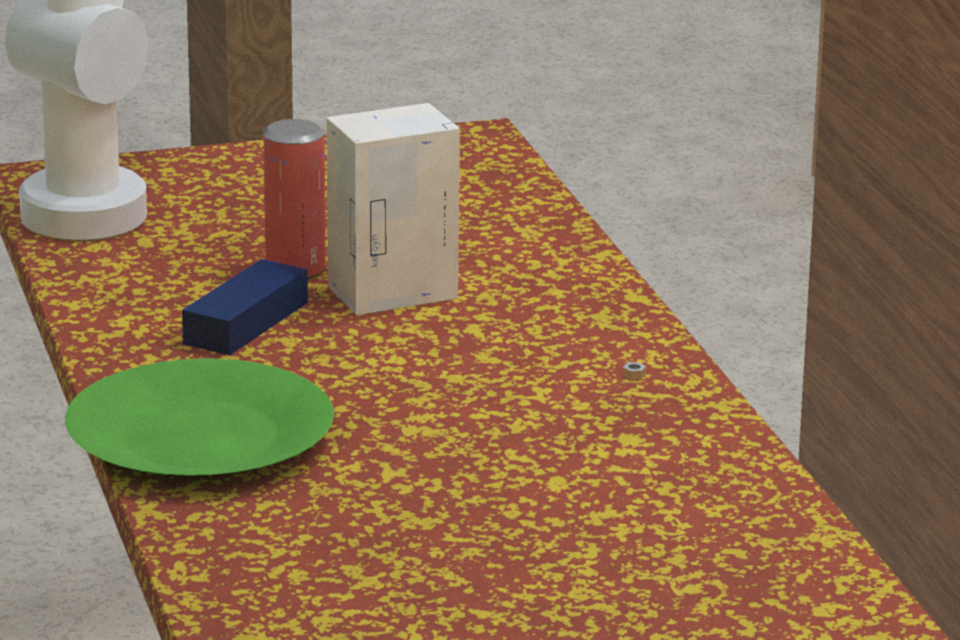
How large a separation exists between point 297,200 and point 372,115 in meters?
0.10

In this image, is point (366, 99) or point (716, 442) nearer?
point (716, 442)

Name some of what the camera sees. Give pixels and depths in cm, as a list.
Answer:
- block (244, 307): 265.8 cm
- box (393, 208): 269.8 cm

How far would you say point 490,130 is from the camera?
3.14m

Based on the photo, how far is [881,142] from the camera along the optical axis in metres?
3.13

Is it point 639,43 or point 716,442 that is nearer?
point 716,442

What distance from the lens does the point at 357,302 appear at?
8.920ft

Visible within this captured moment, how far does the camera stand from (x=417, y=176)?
106.14 inches

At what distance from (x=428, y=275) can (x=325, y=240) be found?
116mm

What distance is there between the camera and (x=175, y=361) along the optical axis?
258.5 cm

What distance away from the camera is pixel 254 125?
4.17m

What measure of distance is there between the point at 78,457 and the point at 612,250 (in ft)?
4.08

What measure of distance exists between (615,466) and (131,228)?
623 millimetres

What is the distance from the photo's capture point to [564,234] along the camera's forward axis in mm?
2895

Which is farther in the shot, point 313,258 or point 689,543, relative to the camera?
point 313,258

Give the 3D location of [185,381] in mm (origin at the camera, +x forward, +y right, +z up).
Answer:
(2570, -237, -50)

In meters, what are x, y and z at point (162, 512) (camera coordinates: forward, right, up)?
(2.387, -0.238, -0.144)

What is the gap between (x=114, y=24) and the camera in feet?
9.21
